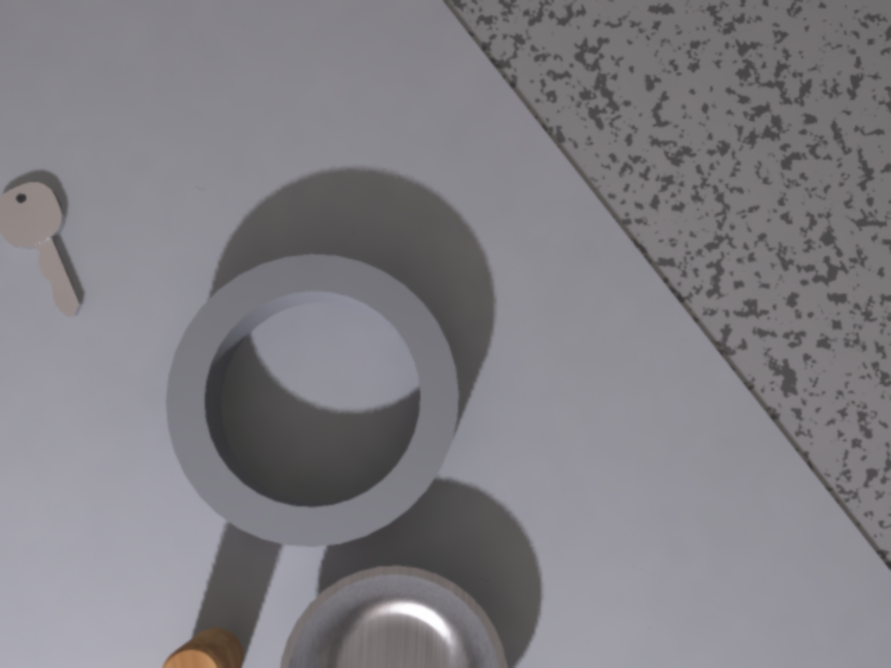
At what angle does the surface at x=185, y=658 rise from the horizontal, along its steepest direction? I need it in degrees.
2
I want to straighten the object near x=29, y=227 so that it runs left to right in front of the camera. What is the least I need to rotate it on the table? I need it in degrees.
65
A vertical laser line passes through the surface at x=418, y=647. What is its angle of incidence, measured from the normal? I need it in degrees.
0
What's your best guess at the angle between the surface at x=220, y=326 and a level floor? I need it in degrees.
1
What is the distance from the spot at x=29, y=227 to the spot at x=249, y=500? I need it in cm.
13.8
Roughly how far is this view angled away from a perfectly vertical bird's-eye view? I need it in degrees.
7
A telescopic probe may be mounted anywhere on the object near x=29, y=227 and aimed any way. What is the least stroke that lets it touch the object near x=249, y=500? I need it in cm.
4.8
